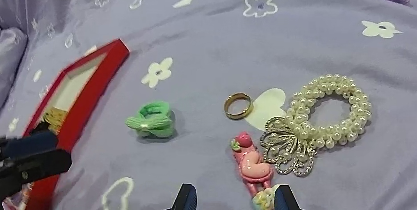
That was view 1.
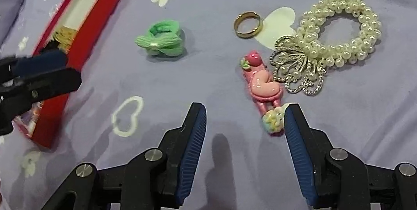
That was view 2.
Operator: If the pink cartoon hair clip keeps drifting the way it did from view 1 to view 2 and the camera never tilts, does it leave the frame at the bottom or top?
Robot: top
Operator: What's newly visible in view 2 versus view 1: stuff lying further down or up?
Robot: down
